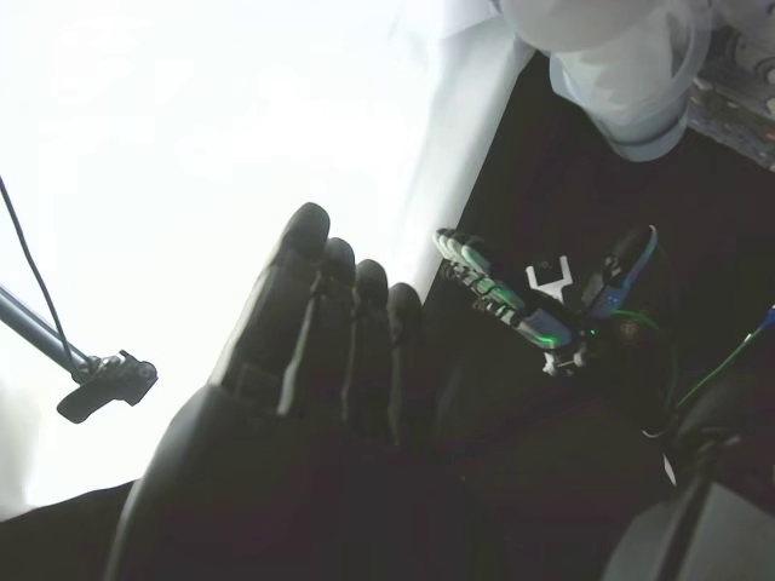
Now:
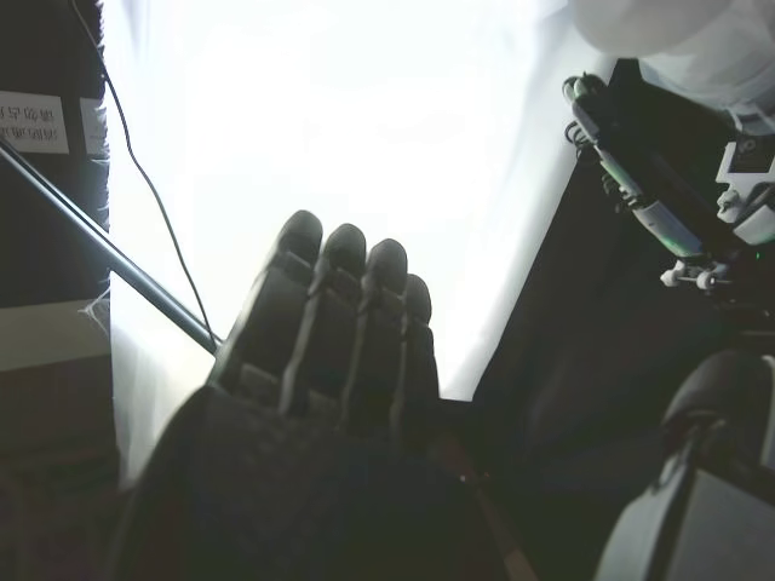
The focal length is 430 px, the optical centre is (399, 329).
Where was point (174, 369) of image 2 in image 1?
[36, 382]
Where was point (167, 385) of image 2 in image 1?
[24, 401]
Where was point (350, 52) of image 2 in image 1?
[262, 45]
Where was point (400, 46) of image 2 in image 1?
[313, 47]
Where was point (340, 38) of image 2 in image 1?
[252, 27]
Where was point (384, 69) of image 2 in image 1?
[296, 68]
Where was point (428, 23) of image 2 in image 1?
[342, 29]
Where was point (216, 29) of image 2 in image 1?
out of view
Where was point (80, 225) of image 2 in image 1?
out of view
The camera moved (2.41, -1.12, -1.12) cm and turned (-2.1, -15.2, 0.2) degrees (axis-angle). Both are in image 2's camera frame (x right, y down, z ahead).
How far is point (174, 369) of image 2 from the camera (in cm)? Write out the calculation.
Same point in image 1: (36, 382)
Lens distortion: too large to triangulate
Depth: about 50.7 cm
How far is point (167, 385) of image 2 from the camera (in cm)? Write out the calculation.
Same point in image 1: (24, 401)
Lens distortion: too large to triangulate
Depth: about 51.4 cm
